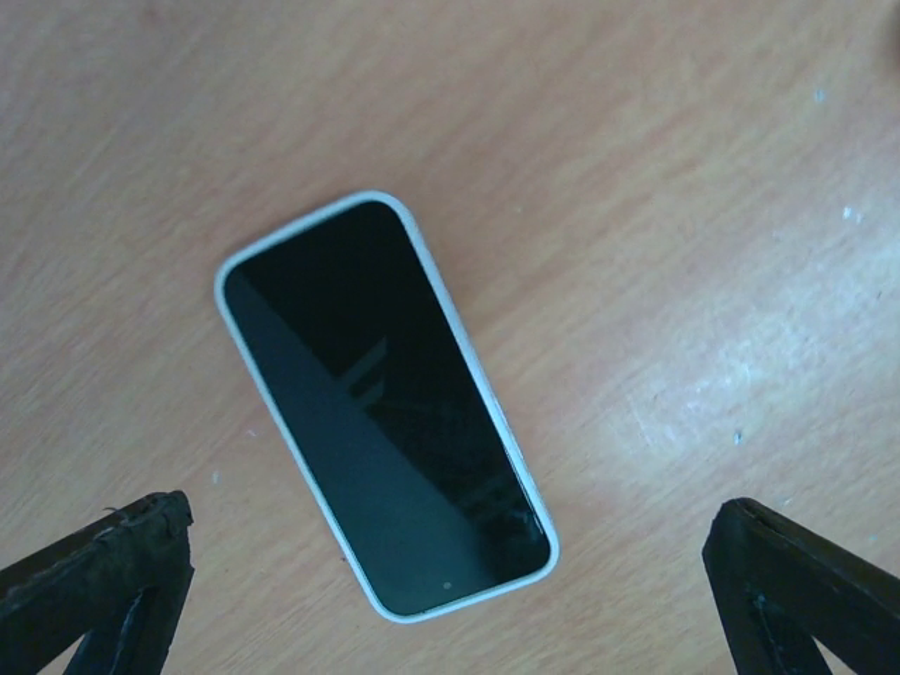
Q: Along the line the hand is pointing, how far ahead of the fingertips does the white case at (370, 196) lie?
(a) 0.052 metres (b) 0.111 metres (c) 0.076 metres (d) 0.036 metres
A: b
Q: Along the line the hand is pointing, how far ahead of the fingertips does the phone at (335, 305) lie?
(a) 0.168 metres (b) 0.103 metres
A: b
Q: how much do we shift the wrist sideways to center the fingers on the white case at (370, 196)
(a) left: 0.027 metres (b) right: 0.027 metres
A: a
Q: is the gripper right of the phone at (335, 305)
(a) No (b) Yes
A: b
